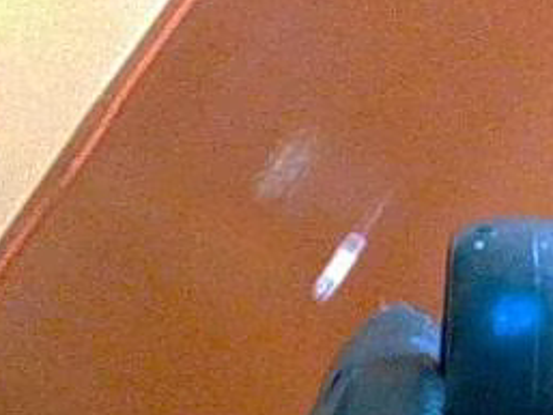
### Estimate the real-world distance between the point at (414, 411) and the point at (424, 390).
0.003m

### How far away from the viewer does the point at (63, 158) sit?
0.998m

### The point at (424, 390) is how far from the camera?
0.070m

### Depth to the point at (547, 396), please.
0.062m

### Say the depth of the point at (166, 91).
0.966m

